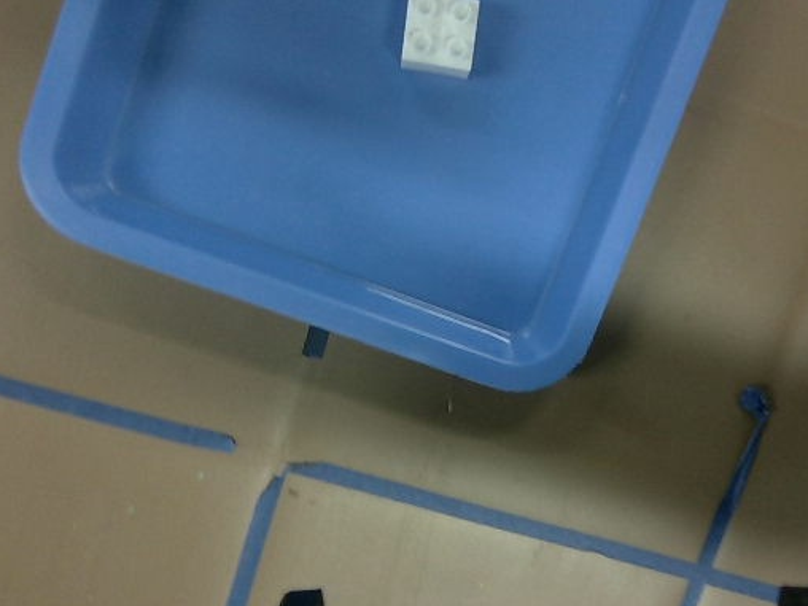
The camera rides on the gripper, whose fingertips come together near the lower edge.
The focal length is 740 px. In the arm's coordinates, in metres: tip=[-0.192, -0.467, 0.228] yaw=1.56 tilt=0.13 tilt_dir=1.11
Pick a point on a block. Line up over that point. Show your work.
Block: pixel (441, 19)
Going straight down, the gripper lands at: (467, 367)
Error right in the image ~ -0.013 m
Error up in the image ~ 0.172 m
Image right, in the arm's axes = (cos(yaw), sin(yaw)) = (cos(1.56), sin(1.56)) = (0.011, 1.000)
Image up, in the arm's axes = (-sin(yaw), cos(yaw)) = (-1.000, 0.011)
Move = error right * image right + error up * image up = -0.013 * (0.011, 1.000) + 0.172 * (-1.000, 0.011) = (-0.172, -0.011) m
New position = tip + move = (-0.192, -0.467) + (-0.172, -0.011) = (-0.364, -0.478) m
Length of the move = sqrt((-0.172)**2 + (-0.011)**2) = 0.172 m
Lined up already (within 0.02 m)? 0.172 >= 0.02, so no
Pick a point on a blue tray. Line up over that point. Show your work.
Blue tray: pixel (233, 134)
Going straight down, the gripper lands at: (467, 367)
Error right in the image ~ -0.114 m
Error up in the image ~ 0.121 m
Image right, in the arm's axes = (cos(yaw), sin(yaw)) = (cos(1.56), sin(1.56)) = (0.011, 1.000)
Image up, in the arm's axes = (-sin(yaw), cos(yaw)) = (-1.000, 0.011)
Move = error right * image right + error up * image up = -0.114 * (0.011, 1.000) + 0.121 * (-1.000, 0.011) = (-0.122, -0.113) m
New position = tip + move = (-0.192, -0.467) + (-0.122, -0.113) = (-0.314, -0.580) m
Length of the move = sqrt((-0.122)**2 + (-0.113)**2) = 0.166 m
Lined up already (within 0.02 m)? 0.166 >= 0.02, so no
